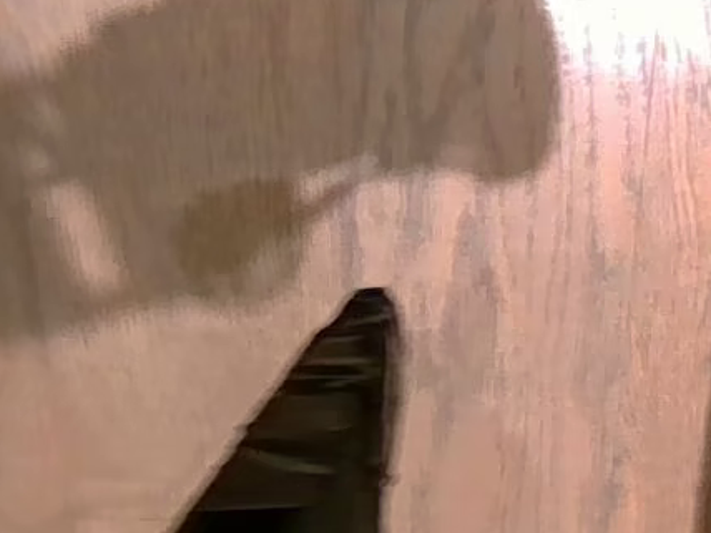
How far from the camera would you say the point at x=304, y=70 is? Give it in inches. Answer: Approximately 18.2 inches.
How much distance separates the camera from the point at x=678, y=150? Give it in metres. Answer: Estimated at 0.456 metres.
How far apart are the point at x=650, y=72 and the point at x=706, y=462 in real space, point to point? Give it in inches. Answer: I get 7.7 inches.
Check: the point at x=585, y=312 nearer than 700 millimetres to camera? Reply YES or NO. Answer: YES
